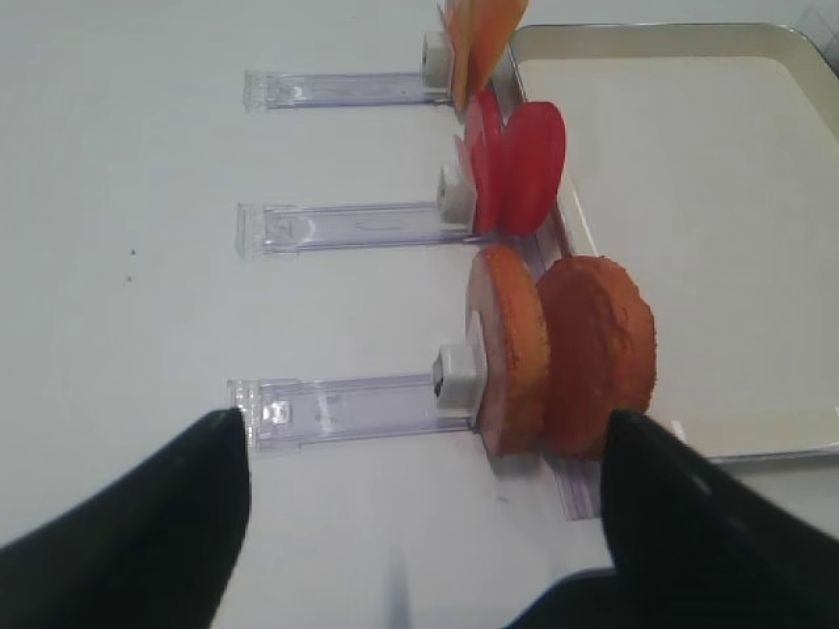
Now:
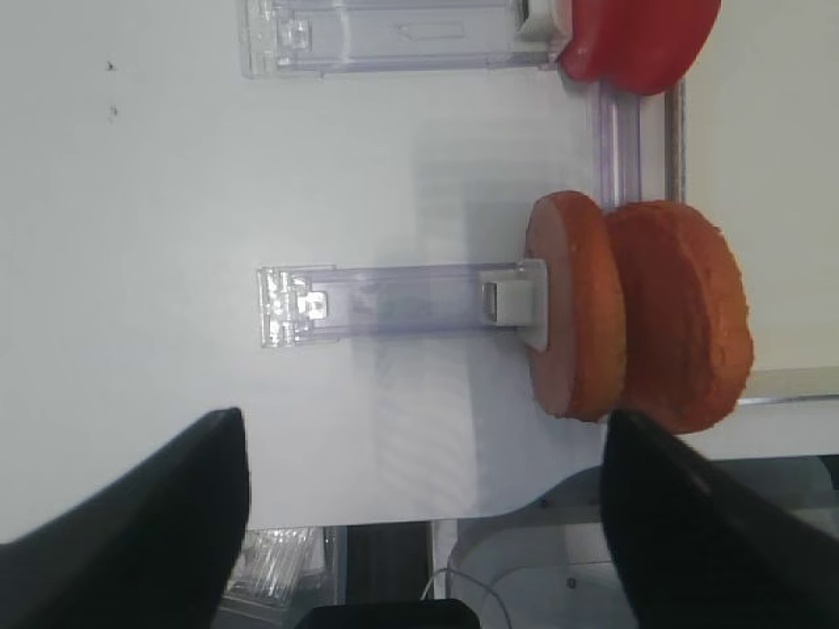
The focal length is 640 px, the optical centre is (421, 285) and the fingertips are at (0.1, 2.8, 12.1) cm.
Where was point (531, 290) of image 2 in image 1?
[472, 349]
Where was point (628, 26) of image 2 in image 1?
[510, 168]
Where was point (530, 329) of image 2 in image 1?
[473, 388]
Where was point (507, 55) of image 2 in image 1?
[438, 235]
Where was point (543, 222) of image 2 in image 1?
[476, 277]
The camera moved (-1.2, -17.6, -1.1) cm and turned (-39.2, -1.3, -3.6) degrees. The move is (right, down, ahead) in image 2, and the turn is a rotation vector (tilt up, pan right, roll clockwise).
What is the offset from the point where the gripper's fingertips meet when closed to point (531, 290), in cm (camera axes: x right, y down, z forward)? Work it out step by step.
Same point in image 1: (472, 349)
Lens distortion: small
With the camera's turn undone = (472, 349) rotated by (39.2, 1.3, 3.6) degrees = (510, -134)
Parallax in y = -134 − 290 = -424 px
Pixels from centre = -134 − 285 = -419 px
Depth = (focal length × move down − pixels from centre × move ahead) ÷ parallax = (640 × (-17.6) − (-419) × (-1.1)) ÷ (-424) = (-11264 − 460.9) ÷ (-424) = -11724.9 ÷ (-424) = 27.7 cm
Right of the camera = (x − centre x) × depth ÷ focal length = (531 − 421) × 27.7 ÷ 640 = 4.8 cm
Down from the camera = (y − centre y) × depth ÷ focal length = (290 − 285) × 27.7 ÷ 640 = 0.2 cm
Offset = (right, down, depth) − fingertips = (4.8, 0.2, 27.7) − (0.1, 2.8, 12.1) = (4.7, -2.6, 15.6) cm
If I closed now, would that point be between the fingertips? no
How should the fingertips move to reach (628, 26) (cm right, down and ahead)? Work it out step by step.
Same point in image 1: (510, 168)
Lens distortion: small
With the camera's turn undone = (510, 168) rotated by (39.2, 1.3, 3.6) degrees = (605, -456)
Parallax in y = -456 − 26 = -482 px
Pixels from centre = -456 − 285 = -741 px
Depth = (focal length × move down − pixels from centre × move ahead) ÷ parallax = (640 × (-17.6) − (-741) × (-1.1)) ÷ (-482) = (-11264 − 815.1) ÷ (-482) = -12079.1 ÷ (-482) = 25.1 cm
Right of the camera ≈ 8.0 cm
Down from the camera ≈ -10.0 cm
Offset = (right, down, depth) − fingertips = (8.0, -10.0, 25.1) − (0.1, 2.8, 12.1) = (7.9, -12.8, 13.0) cm
If I closed now, would that point be between the fingertips? no
